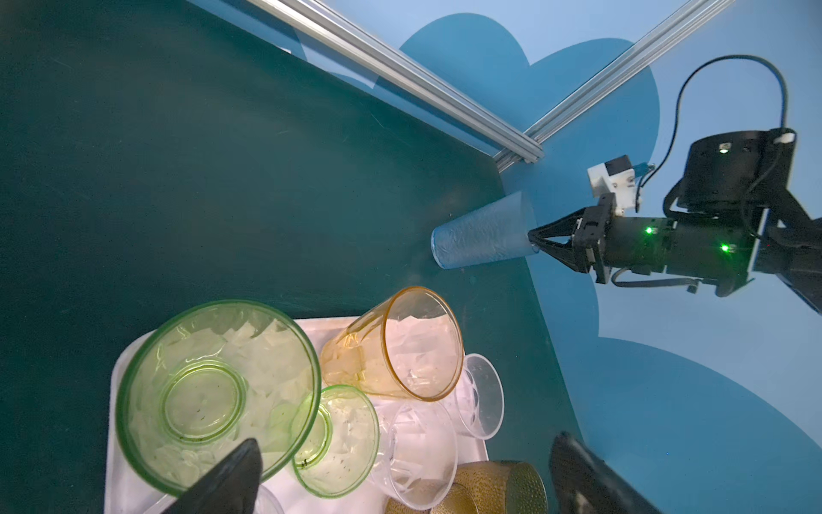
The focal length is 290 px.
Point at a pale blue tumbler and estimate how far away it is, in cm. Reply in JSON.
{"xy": [486, 236], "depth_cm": 39.6}
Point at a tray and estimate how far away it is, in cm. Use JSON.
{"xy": [129, 495], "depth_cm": 19.3}
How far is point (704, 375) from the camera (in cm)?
48.2
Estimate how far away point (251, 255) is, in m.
0.288
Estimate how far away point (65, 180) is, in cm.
21.8
